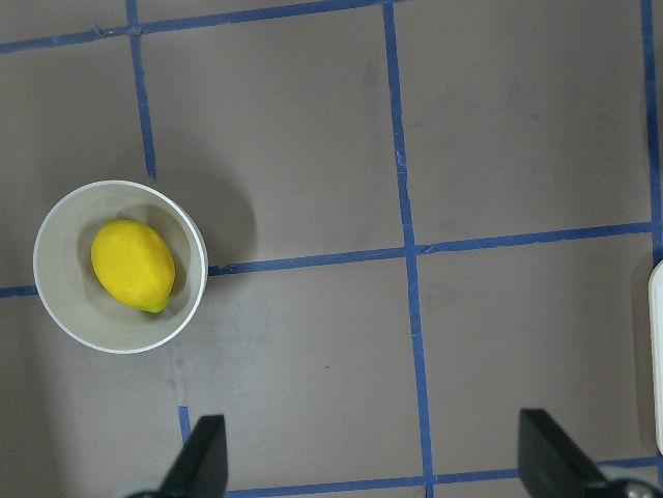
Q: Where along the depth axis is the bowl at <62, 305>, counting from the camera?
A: About 43.1 cm.
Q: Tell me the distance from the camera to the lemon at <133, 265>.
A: About 42.9 cm.
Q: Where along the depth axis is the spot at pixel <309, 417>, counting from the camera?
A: About 49.2 cm.
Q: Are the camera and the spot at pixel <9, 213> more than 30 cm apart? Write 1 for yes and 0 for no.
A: 1
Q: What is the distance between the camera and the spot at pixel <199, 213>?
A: About 47.5 cm.
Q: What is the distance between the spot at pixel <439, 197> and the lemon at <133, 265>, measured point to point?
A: About 29.0 cm.
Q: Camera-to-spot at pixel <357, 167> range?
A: About 46.1 cm.
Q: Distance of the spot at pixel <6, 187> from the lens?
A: About 48.1 cm.
